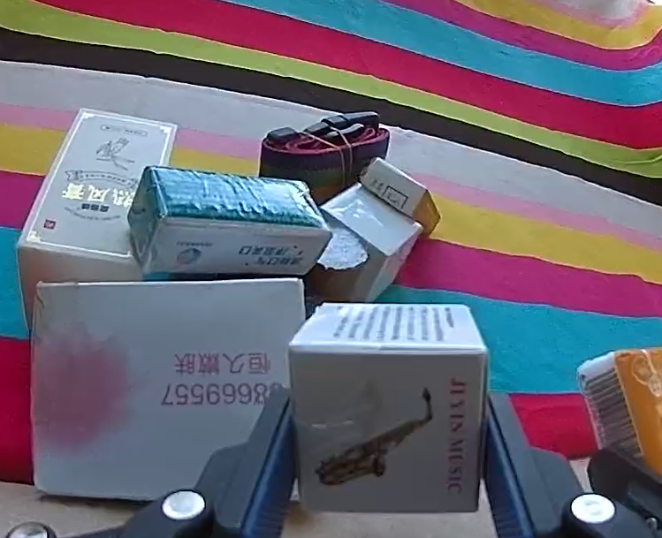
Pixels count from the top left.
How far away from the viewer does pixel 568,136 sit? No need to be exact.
The camera is 52 centimetres from pixel 568,136.
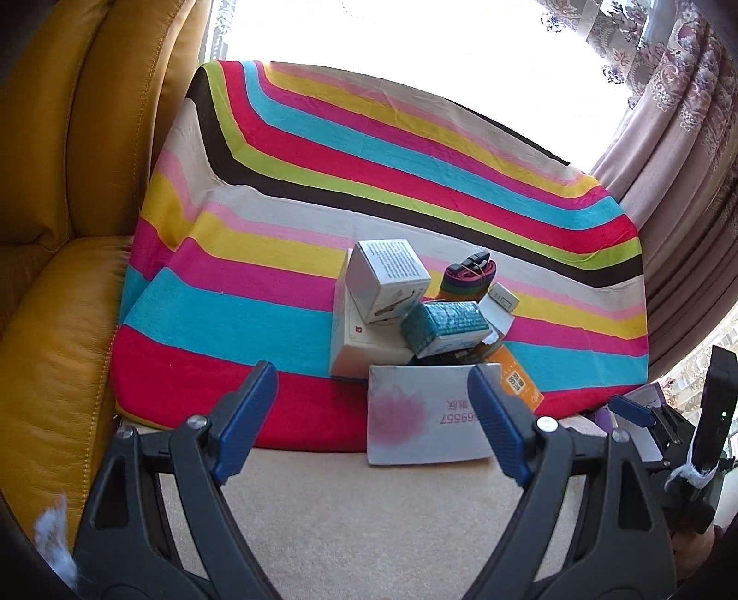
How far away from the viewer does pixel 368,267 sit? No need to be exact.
The camera is 18 centimetres from pixel 368,267.
